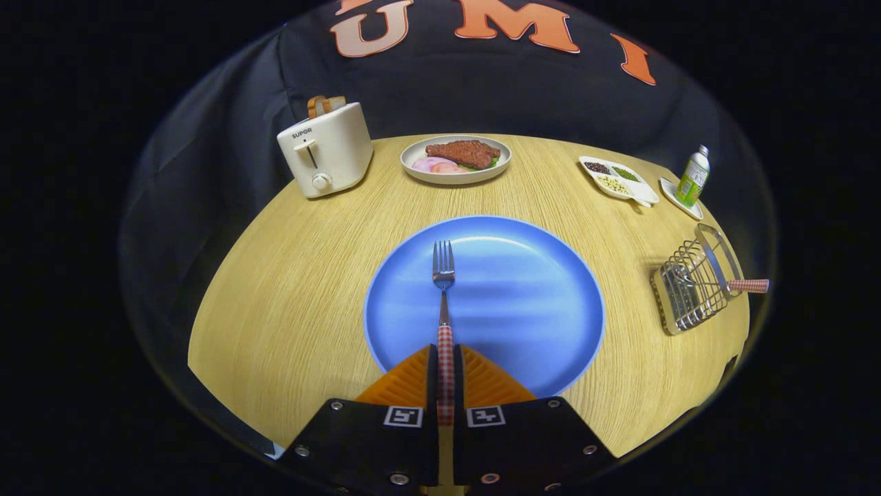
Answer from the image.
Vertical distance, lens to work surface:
19 cm
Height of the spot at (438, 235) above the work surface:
2 cm
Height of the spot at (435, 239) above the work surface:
2 cm
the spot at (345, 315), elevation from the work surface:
0 cm
